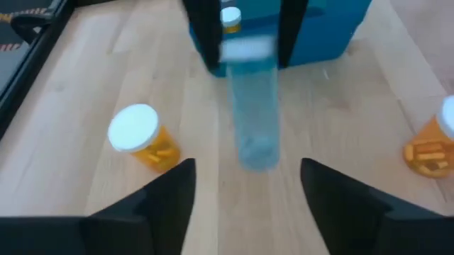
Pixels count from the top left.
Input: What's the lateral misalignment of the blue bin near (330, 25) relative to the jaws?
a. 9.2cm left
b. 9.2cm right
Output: b.
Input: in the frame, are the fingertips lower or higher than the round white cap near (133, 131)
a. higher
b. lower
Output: b.
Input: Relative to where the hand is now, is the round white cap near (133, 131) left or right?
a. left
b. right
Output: a.
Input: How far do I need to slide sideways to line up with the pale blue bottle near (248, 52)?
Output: 0.2cm left
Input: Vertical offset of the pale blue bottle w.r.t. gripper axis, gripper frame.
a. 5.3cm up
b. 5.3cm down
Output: a.
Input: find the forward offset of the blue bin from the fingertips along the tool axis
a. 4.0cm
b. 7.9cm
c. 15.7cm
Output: c.
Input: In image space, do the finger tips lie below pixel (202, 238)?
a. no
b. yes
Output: a.
